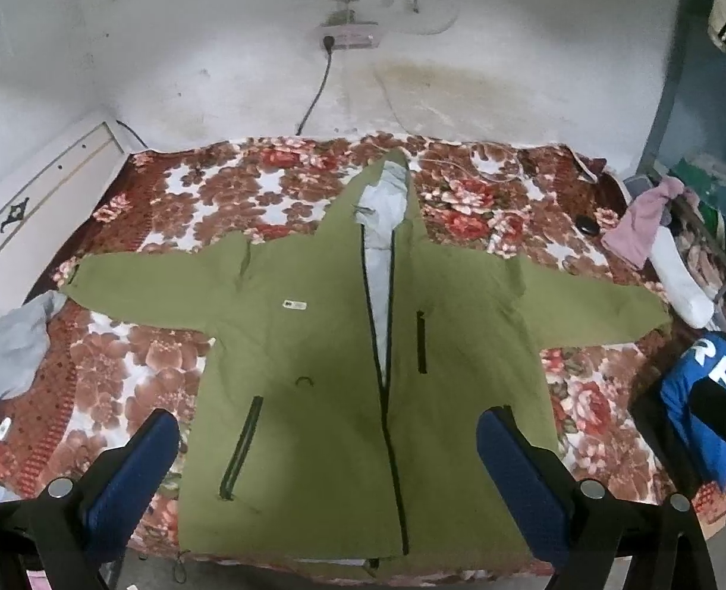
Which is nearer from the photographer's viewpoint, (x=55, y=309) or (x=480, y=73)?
(x=55, y=309)

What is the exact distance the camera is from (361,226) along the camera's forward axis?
0.907 m

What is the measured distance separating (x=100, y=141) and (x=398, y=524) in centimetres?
151.3

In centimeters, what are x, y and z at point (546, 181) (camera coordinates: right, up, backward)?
(63.5, 39.0, -110.4)

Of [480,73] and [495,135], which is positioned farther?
[495,135]

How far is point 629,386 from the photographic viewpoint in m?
0.645

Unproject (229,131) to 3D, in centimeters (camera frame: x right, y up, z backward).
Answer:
(-48.1, 61.6, -119.8)

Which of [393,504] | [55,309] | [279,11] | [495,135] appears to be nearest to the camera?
[393,504]

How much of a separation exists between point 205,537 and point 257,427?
0.679 feet

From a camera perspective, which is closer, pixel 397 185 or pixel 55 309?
pixel 55 309

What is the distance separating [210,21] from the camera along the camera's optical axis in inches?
34.59

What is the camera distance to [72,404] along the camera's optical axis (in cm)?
53.9

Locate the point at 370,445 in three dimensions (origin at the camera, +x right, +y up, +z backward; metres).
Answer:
(0.016, -0.240, -0.553)

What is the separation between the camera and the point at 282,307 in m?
0.761

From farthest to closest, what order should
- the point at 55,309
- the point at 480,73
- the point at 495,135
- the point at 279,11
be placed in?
1. the point at 495,135
2. the point at 480,73
3. the point at 279,11
4. the point at 55,309

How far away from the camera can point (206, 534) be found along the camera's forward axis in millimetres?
412

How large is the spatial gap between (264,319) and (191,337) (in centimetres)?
16.0

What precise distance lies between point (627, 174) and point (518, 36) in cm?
71.9

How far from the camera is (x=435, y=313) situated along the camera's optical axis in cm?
75.8

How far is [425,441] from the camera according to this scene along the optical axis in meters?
0.558

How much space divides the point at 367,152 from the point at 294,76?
1.201 ft

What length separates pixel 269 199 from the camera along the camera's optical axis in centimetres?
104.5

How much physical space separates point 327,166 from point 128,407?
0.921m
